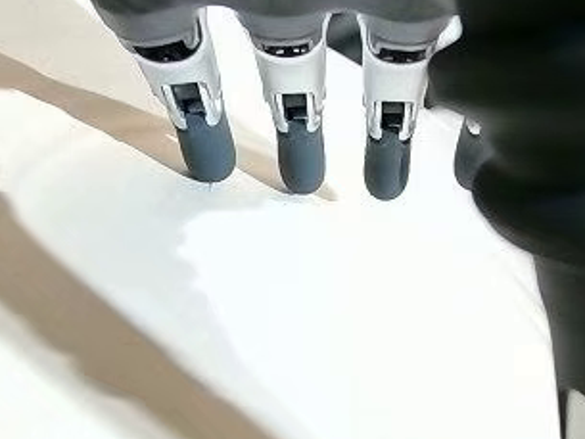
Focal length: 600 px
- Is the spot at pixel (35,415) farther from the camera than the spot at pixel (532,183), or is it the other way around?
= spot at pixel (35,415)
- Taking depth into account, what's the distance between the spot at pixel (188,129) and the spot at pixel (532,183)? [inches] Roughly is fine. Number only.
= 5
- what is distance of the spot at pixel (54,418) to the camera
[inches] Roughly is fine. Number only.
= 5
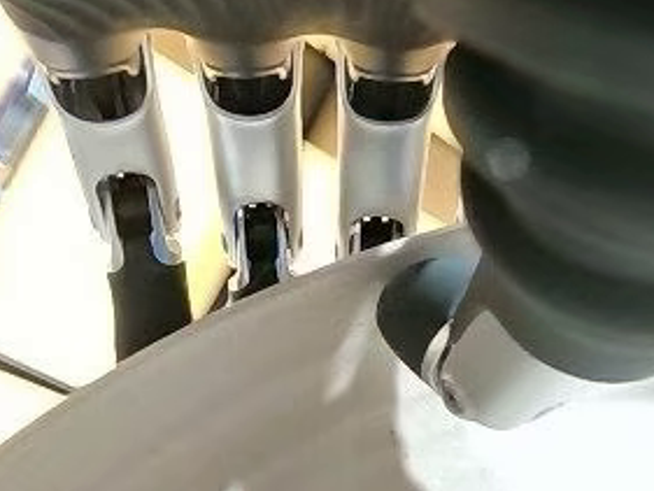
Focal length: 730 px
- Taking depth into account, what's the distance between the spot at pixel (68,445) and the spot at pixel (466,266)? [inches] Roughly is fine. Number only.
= 2
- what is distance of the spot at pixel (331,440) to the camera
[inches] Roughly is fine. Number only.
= 4
